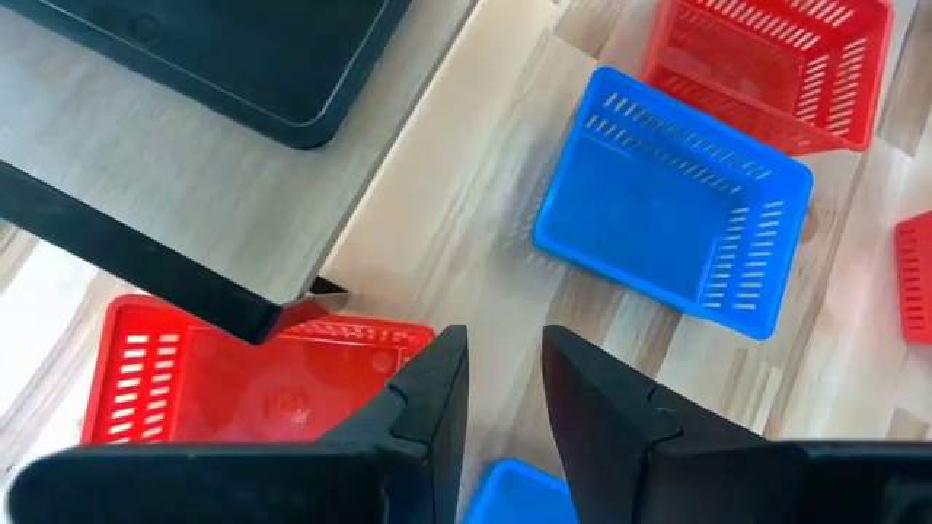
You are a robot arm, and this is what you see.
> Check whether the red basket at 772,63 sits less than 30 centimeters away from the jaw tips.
no
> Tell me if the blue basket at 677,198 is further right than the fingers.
yes
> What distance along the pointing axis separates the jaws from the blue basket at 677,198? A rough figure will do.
about 0.24 meters
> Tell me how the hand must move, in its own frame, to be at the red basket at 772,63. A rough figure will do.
0.23 meters to the right; 0.08 meters up; 0.30 meters forward
